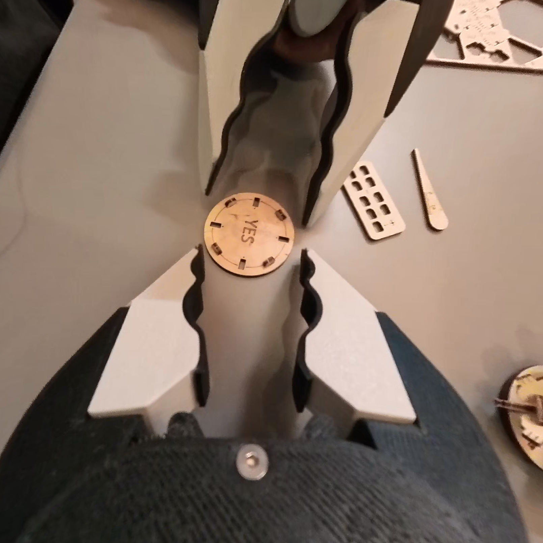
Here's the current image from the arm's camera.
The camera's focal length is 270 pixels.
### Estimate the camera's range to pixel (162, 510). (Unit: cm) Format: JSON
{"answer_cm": 4.3}

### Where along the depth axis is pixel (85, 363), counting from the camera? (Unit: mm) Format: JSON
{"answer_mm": 69}

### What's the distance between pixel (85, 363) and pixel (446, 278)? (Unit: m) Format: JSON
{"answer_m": 0.185}

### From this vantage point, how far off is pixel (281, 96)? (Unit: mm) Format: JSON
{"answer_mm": 196}

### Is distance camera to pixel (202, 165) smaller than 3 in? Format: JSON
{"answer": false}

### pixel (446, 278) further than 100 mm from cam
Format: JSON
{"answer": true}

